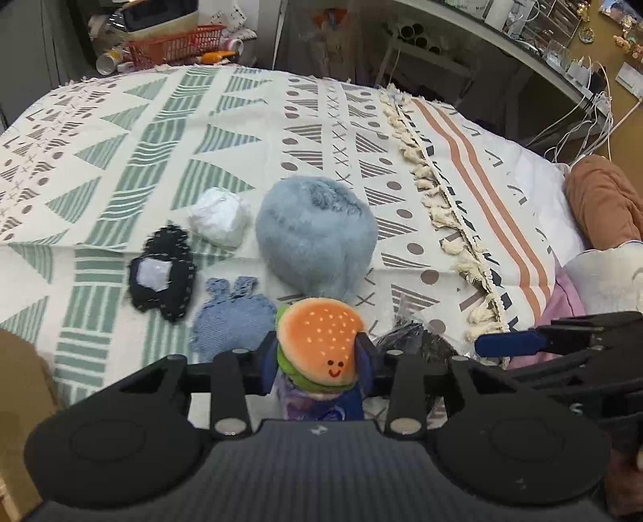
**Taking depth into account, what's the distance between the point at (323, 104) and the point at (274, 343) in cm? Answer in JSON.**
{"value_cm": 37.9}

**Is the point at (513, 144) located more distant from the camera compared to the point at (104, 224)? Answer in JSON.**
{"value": true}

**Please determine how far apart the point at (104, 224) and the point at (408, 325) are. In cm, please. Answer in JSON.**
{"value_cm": 27.9}

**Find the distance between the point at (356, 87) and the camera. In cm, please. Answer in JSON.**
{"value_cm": 44.8}

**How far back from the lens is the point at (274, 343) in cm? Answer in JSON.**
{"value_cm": 13.0}

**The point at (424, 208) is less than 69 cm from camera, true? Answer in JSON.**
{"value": true}

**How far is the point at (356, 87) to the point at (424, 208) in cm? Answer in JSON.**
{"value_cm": 28.6}

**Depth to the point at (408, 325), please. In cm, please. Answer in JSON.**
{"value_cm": 21.6}

